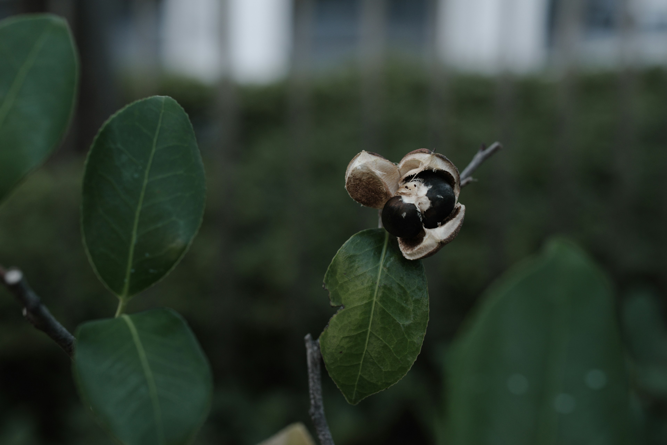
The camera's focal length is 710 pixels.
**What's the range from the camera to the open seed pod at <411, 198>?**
~7.3 in

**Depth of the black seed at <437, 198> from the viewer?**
~7.2 in

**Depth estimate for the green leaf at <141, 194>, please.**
~7.3 in

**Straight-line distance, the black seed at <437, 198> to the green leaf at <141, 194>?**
~3.0 in

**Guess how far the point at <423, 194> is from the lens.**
~7.3 in

